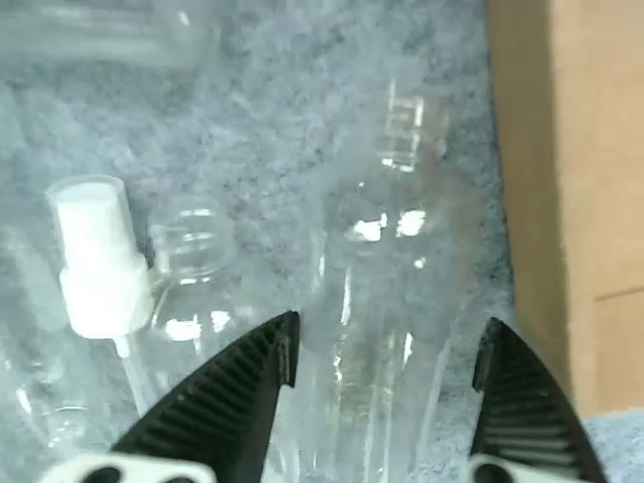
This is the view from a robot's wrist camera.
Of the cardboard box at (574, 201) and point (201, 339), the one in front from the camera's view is the cardboard box at (574, 201).
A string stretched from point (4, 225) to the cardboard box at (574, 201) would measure 14.6 cm.
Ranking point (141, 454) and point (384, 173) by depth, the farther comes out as point (384, 173).
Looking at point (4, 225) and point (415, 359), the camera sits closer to point (4, 225).
